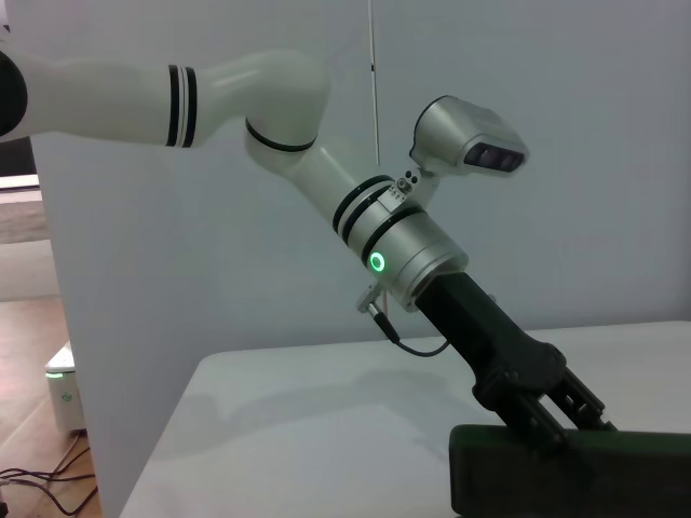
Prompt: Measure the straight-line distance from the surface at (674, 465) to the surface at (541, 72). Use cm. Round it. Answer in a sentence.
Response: The surface at (541, 72) lies at a distance from the surface at (674, 465) of about 49 centimetres.

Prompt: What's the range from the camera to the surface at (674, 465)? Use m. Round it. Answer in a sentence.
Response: The distance between the lens and the surface at (674, 465) is 0.34 metres.

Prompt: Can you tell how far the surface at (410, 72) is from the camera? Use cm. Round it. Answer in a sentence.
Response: Looking through the camera, the surface at (410, 72) is about 71 centimetres away.

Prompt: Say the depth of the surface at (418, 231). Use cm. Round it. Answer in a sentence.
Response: The z-distance from the camera to the surface at (418, 231) is 44 centimetres.

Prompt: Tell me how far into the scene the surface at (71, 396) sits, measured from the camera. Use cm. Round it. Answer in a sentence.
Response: From where the picture was taken, the surface at (71, 396) is about 212 centimetres away.

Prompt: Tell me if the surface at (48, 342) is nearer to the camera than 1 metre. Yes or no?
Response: No.

